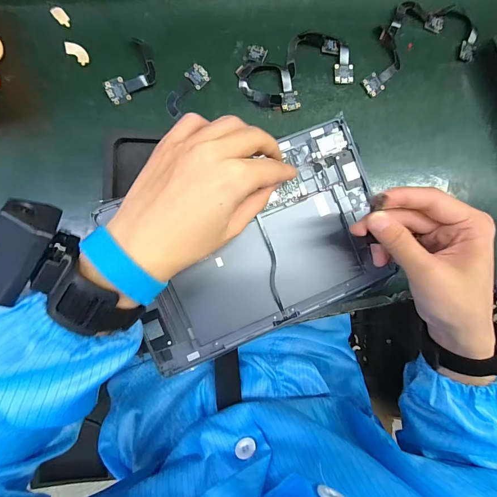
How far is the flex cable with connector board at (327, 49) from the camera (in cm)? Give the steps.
Edges: (285, 64), (353, 65)
Physical size ≈ 7.1 cm
Apparent size = √((353 - 285)² + (65 - 64)²) = 68 px
Focal length ≈ 310 px
Depth = focal length × physical size / apparent size = 310 × 7.1 / 68 = 32.4 cm
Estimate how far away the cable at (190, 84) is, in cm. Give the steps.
Edges: (204, 68), (168, 112)
Physical size ≈ 5.8 cm
Apparent size = √((204 - 168)² + (112 - 68)²) = 57 px
Depth = focal length × physical size / apparent size = 310 × 5.8 / 57 = 31.5 cm
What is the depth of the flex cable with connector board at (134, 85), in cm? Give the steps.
Edges: (149, 46), (112, 103)
Physical size ≈ 6.6 cm
Apparent size = √((149 - 112)² + (103 - 46)²) = 68 px
Depth = focal length × physical size / apparent size = 310 × 6.6 / 68 = 30.1 cm
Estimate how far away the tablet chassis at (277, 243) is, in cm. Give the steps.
Edges: (155, 365), (395, 265)
Physical size ≈ 25.5 cm
Apparent size = √((395 - 155)² + (365 - 265)²) = 260 px
Depth = focal length × physical size / apparent size = 310 × 25.5 / 260 = 30.4 cm
